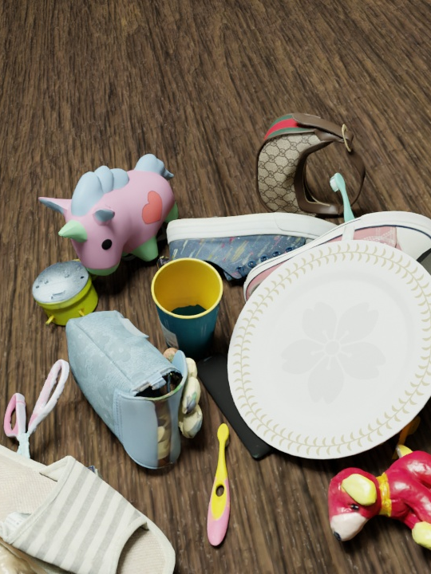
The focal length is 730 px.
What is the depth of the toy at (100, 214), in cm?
99.0
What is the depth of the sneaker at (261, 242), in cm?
94.4
